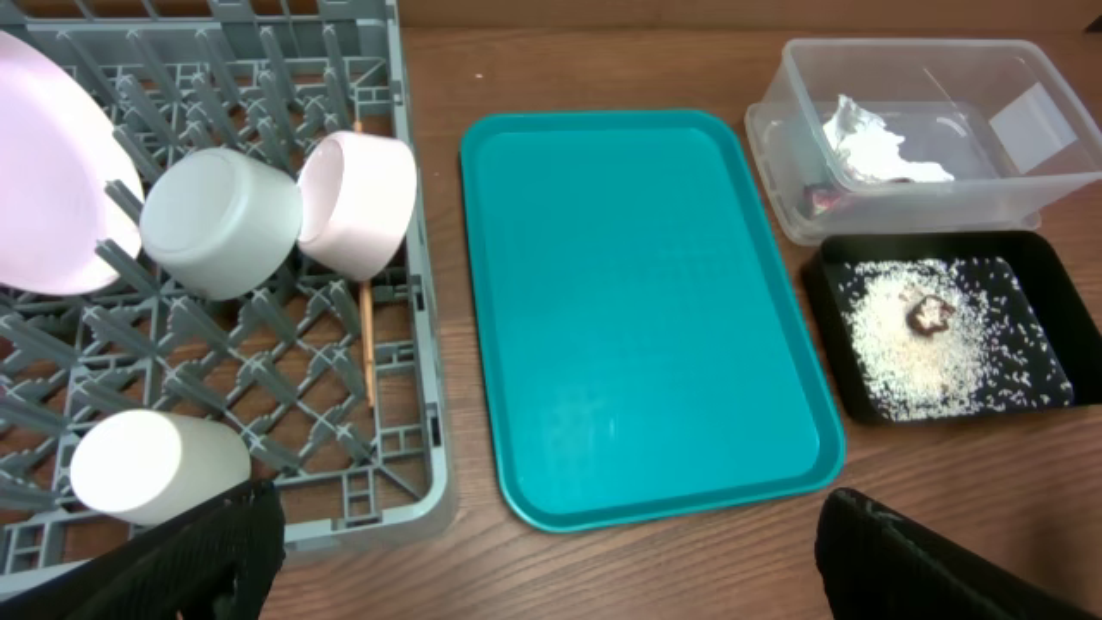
Q1. How far away does the grey dish rack sit from the point where this was shot? Reply in plain English.
A1. The grey dish rack sits about 55.7 cm away.

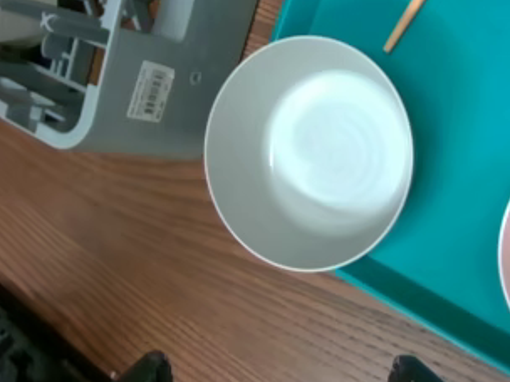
Q2. How far away does the small white bowl at (309, 134) sit from the point where this was shot? Reply in plain English.
A2. The small white bowl at (309, 134) sits about 32.2 cm away.

